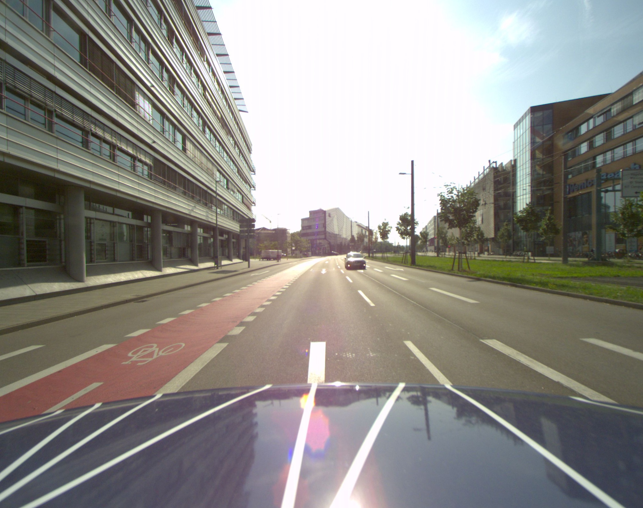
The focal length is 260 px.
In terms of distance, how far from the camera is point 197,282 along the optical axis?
1517 cm

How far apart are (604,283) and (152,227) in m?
24.3

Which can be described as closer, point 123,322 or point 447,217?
point 123,322

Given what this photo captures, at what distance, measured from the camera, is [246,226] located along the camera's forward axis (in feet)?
91.2

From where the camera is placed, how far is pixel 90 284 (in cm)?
1079

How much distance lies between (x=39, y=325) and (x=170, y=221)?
14.3 metres

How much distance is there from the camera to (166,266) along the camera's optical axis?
58.1 ft

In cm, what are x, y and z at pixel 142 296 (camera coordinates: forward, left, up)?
(1038, 735, -173)

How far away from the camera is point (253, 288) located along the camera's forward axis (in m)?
12.9

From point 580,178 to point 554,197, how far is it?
7.39m

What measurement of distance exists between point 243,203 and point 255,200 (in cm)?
1190

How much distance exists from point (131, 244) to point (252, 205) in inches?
1332

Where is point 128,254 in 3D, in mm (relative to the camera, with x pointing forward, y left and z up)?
(14627, 11134, -6)

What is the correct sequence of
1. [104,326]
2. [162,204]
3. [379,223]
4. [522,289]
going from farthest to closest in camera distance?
[379,223] → [162,204] → [522,289] → [104,326]

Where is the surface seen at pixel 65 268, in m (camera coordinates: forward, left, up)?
(10.07, 10.26, -0.59)

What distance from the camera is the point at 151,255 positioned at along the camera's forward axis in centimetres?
1606

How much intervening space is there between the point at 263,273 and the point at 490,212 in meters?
69.1

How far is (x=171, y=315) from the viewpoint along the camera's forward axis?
24.6 feet

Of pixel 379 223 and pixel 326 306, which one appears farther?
pixel 379 223

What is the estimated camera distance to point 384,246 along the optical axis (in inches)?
1543

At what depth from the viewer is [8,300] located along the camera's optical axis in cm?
775

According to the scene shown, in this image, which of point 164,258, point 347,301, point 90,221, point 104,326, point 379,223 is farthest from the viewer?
point 379,223

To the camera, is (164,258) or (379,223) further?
(379,223)
